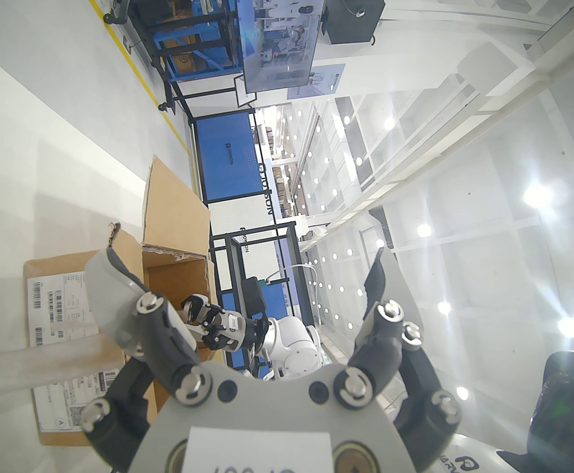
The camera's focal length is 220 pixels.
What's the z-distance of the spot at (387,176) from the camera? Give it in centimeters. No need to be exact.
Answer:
426 centimeters.
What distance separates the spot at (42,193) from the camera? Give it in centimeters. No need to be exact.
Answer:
29 centimeters.
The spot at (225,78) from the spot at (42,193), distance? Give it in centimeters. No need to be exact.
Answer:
366 centimeters.
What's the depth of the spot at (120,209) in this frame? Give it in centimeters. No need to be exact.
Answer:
48 centimeters.
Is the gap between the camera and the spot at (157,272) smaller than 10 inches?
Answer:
No.
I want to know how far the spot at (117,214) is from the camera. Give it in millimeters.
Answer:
464 millimeters.
